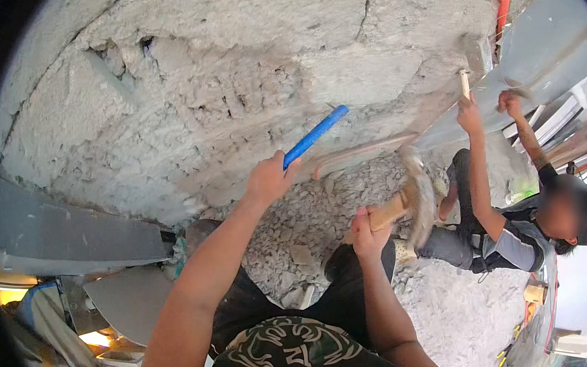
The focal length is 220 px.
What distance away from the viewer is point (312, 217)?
1.073 m

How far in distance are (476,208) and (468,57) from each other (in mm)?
463

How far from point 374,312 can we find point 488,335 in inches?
71.11

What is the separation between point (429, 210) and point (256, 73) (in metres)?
0.380

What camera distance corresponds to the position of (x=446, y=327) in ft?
3.117

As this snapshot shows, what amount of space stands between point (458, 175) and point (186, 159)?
120.4 cm

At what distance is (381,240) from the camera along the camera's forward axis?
37.2cm

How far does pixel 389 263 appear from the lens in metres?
0.531

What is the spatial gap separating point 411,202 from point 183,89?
1.395 feet

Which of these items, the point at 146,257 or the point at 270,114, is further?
the point at 146,257

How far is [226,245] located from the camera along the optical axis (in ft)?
1.179

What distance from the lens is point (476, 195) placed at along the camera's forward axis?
1.625 feet

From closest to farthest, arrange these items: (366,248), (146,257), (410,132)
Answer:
1. (366,248)
2. (146,257)
3. (410,132)

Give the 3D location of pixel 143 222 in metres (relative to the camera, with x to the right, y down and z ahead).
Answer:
(-0.700, 0.161, 0.811)

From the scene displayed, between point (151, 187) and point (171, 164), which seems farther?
point (151, 187)

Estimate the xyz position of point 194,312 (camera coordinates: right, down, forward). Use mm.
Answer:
(-153, 184, 254)

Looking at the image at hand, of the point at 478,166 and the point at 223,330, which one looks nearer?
the point at 223,330

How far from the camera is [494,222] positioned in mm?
454

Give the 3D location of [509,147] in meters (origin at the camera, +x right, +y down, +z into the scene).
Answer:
(2.160, -0.435, 1.336)

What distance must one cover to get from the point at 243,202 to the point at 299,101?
28.4cm

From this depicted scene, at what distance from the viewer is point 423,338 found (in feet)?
3.099

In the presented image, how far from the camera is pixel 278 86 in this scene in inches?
17.70

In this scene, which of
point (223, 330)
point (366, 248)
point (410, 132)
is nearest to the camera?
point (366, 248)
